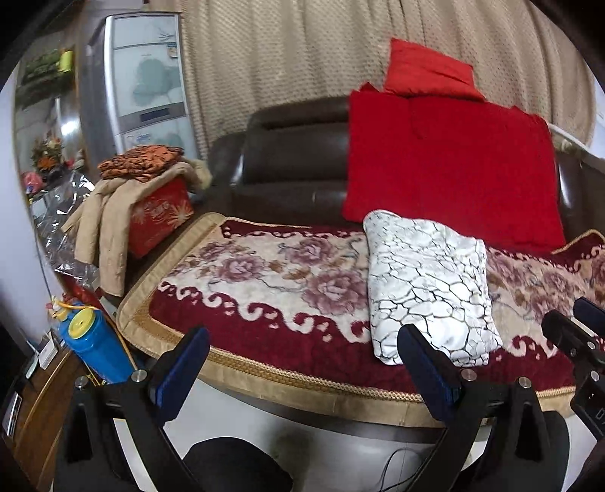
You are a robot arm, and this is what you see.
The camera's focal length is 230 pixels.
**the point at <363, 370> further than 60 cm from cam**
No

**I want to know how far the point at <363, 370> is from the point at <140, 259>. (in cm)**
70.1

**What's the camera depth reading for the point at <336, 73>? (in cm)**
75.3

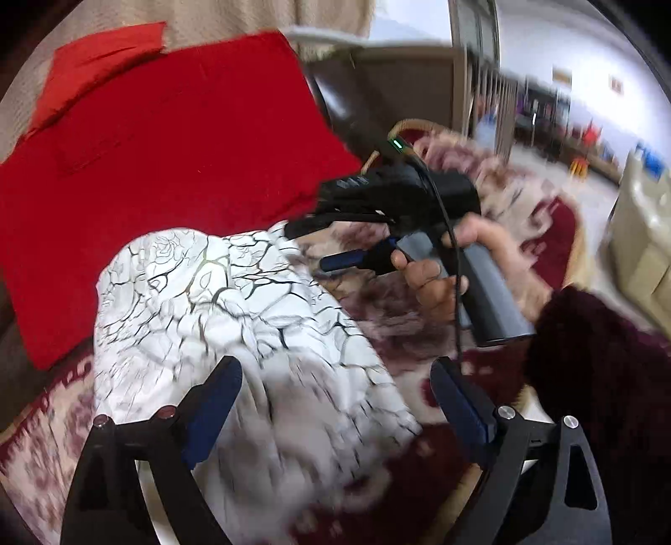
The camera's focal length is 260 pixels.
**the point at <289, 111> further than 30 cm from cam**
Yes

**I want to know how far the point at <364, 121> is from the point at <481, 353>. (in cm)**
75.9

**What's the camera depth reading for the point at <337, 279>? (in cm)**
32.9

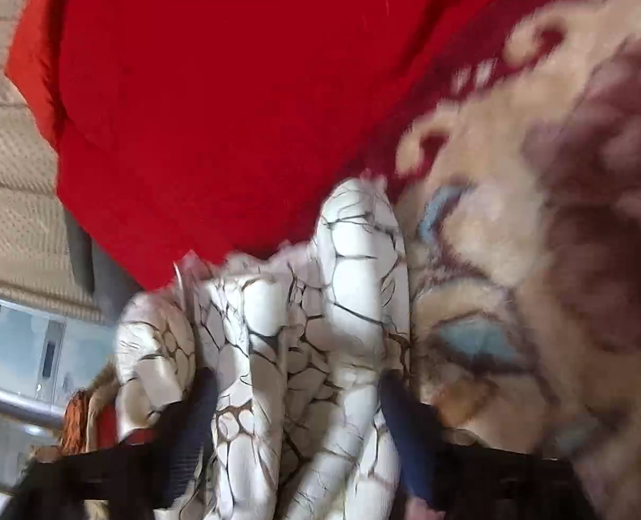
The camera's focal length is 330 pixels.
**the point at <549, 243> further than 20 cm from cam**
No

**I want to know how far the point at <549, 243> is from the point at <474, 243>. (in cm)**
4.4

**What's the camera depth reading for the point at <474, 243>? (in cm)**
14.7

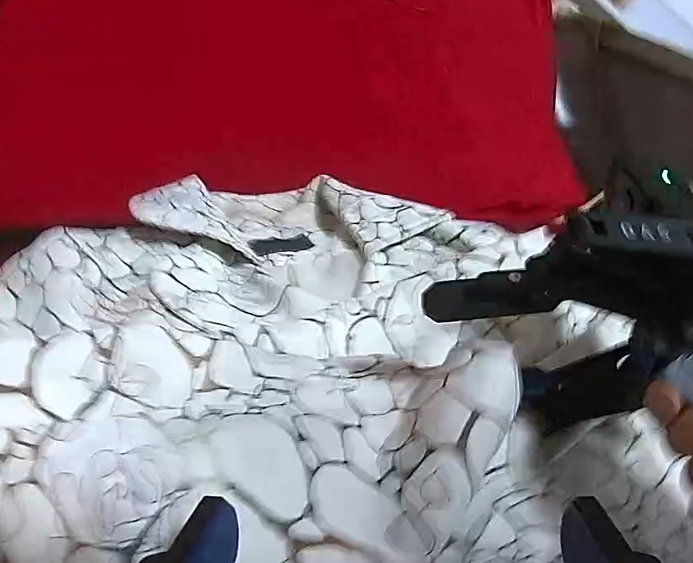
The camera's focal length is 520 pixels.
**the point at <532, 555> further than 50 cm from cam**
No

**I want to know how far the point at <636, 303> is from the point at <300, 190>. (in cm)**
37.7

**What's the camera depth reading for the point at <249, 463>? (in cm)**
22.3

